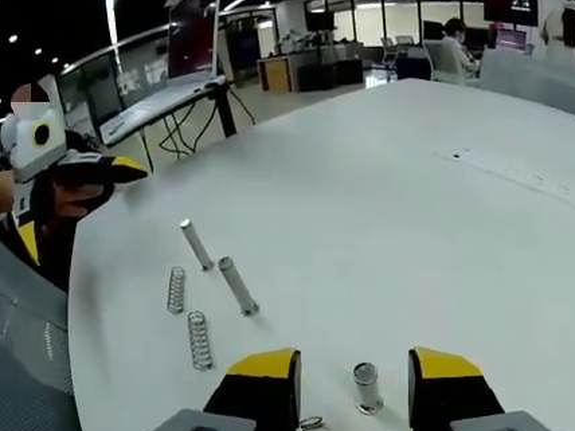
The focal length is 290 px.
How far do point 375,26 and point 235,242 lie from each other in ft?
21.029

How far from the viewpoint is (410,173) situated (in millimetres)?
358

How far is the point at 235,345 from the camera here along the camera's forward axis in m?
0.206

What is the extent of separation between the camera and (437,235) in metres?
0.250

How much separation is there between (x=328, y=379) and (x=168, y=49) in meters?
0.864

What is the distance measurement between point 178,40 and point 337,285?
2.369 feet

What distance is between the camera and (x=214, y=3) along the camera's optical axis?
42.8 centimetres

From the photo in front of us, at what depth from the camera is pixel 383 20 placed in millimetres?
4743

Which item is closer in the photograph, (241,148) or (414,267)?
(414,267)

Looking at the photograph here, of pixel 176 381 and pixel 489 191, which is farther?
pixel 489 191

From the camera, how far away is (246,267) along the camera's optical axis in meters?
0.279

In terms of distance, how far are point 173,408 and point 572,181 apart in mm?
549

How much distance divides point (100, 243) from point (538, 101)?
122.6 centimetres

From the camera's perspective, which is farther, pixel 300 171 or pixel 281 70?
pixel 281 70

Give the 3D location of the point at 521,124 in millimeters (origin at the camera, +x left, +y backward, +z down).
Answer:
(-513, -458, -221)

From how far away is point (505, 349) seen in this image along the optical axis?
0.137 metres

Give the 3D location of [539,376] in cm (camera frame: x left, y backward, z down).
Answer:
(-16.0, -10.9, 10.9)

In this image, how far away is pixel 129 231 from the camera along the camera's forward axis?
41.0cm

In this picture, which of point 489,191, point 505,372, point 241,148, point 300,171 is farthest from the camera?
point 241,148

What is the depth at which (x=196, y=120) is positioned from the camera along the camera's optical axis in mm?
4466

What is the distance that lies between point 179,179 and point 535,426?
58.0 cm

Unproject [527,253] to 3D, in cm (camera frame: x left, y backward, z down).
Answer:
(-22.2, -19.6, 3.4)

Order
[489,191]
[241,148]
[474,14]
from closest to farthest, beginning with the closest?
[489,191] → [241,148] → [474,14]
